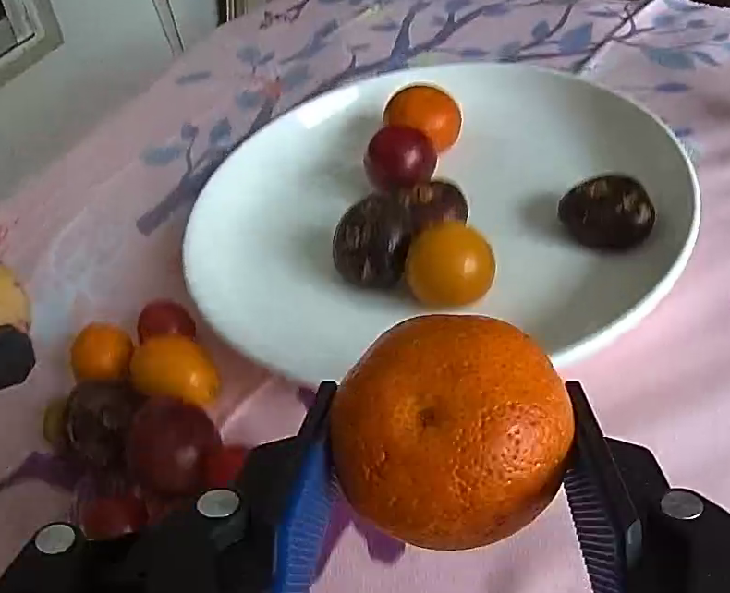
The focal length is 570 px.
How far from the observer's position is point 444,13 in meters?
0.485

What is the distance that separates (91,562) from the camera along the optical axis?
0.242 ft

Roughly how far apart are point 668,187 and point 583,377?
10.4 centimetres

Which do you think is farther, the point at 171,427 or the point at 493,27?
the point at 493,27

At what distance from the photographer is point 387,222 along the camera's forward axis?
0.801ft

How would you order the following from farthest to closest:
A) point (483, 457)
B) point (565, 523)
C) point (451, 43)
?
point (451, 43)
point (565, 523)
point (483, 457)

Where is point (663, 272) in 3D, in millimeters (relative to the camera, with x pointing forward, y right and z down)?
(195, 113, -8)

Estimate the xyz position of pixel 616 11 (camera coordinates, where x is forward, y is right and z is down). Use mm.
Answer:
(419, 216, -251)

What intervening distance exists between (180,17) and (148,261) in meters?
1.273

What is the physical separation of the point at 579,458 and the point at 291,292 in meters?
0.194

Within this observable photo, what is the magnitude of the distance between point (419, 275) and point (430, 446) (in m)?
0.137

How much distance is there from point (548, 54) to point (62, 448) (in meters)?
0.417

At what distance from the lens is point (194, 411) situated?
0.212m

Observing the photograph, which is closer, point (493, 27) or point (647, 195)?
point (647, 195)

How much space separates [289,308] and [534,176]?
0.488 ft

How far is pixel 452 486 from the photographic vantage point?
9.4 centimetres

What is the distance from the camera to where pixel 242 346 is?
0.213m

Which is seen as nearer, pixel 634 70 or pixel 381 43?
pixel 634 70

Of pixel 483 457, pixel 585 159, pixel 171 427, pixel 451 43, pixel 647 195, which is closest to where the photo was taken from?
pixel 483 457

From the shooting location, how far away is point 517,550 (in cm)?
17.3

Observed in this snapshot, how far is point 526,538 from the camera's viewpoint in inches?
6.88

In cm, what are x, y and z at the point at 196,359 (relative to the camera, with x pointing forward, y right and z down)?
(23.4, -7.2, 2.7)

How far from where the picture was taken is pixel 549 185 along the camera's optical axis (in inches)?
11.34
